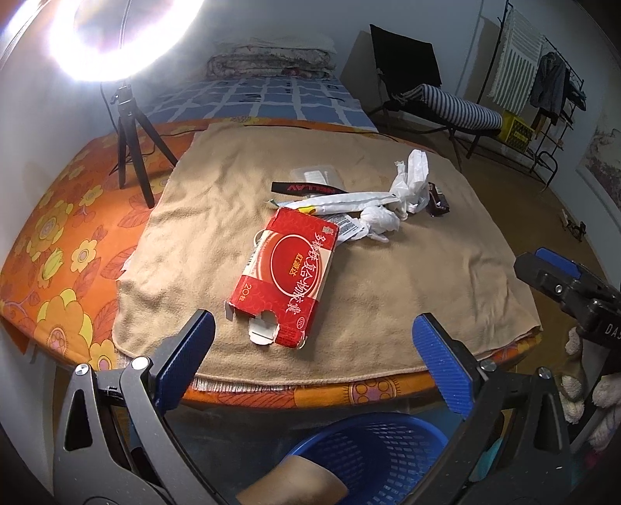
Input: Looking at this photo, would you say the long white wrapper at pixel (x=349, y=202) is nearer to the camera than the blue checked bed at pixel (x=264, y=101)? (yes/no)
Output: Yes.
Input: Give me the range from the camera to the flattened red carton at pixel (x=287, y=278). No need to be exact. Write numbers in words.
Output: Twenty-five centimetres.
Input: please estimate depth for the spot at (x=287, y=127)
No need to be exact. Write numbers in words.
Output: Fifty-three centimetres.
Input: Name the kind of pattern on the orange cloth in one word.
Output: Floral
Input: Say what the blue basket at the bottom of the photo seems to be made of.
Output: It seems to be made of plastic.
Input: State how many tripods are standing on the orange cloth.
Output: Just one
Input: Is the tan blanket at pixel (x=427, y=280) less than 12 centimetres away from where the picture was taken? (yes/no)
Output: No.
